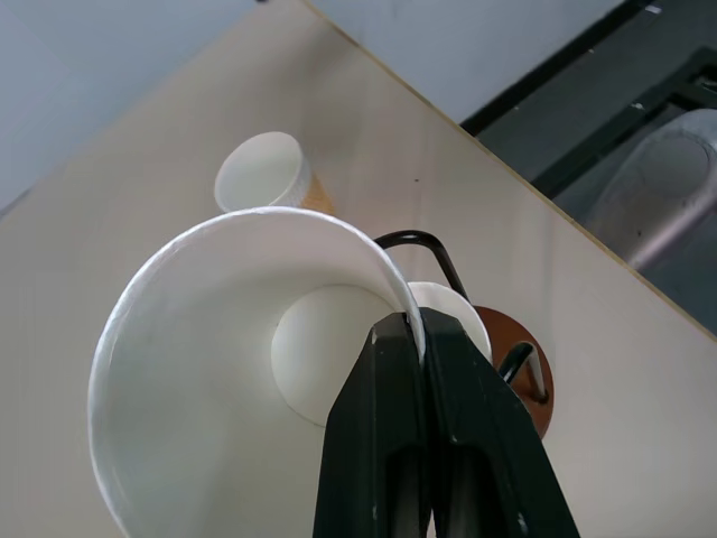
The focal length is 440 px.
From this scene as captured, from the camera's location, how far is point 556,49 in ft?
3.54

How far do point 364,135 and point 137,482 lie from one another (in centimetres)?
35.1

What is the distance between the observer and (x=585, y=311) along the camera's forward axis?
0.888ft

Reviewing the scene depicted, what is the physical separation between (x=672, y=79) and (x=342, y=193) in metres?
1.03

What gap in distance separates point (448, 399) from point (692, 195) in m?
0.46

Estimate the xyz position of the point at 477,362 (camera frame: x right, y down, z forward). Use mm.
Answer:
(19, 15, 71)

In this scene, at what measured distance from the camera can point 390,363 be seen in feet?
0.24

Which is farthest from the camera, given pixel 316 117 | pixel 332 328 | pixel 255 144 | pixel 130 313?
pixel 316 117

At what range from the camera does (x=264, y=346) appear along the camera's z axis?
0.499 feet

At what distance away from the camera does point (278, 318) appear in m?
0.15

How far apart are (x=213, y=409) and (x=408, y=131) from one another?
1.009 ft

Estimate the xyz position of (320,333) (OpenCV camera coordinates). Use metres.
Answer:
(-0.013, 0.021, 0.152)

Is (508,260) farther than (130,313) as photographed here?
Yes

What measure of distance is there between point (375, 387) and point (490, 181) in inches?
11.41

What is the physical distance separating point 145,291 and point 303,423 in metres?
0.08

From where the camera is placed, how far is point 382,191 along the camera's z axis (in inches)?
14.24

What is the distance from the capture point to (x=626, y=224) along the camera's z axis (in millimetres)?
445

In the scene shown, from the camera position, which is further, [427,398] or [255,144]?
[255,144]

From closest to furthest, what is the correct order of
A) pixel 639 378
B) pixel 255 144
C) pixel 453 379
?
pixel 453 379, pixel 639 378, pixel 255 144

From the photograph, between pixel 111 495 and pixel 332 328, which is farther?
pixel 332 328

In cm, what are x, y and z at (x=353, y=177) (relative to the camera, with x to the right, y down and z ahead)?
(-0.4, -8.0, 37.9)

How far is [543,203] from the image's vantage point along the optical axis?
0.31m

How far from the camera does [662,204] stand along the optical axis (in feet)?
1.39
